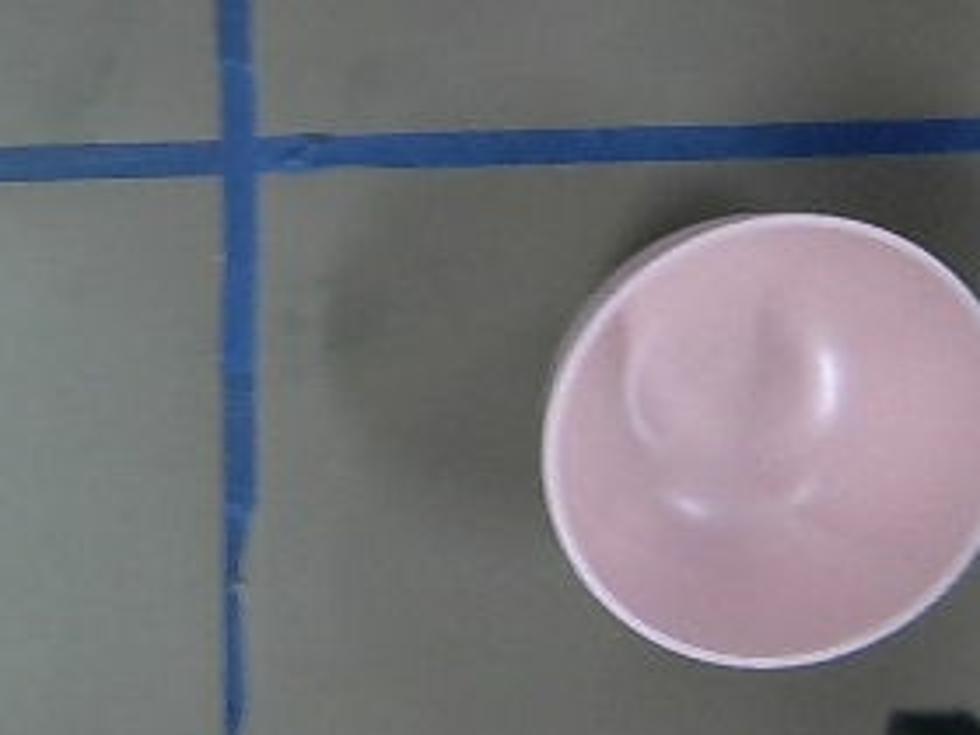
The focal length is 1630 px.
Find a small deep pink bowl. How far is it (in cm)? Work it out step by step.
Location: (778, 456)
Endpoints: (780, 215), (780, 666)
Size in pixels = 666 - 215 = 451 px
Actual size ≈ 11.9 cm
Depth = focal length × actual size / size in pixels = 1630 × 11.9 / 451 = 43.0 cm
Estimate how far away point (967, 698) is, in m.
0.482
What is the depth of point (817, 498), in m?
0.454
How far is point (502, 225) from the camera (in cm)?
45.1
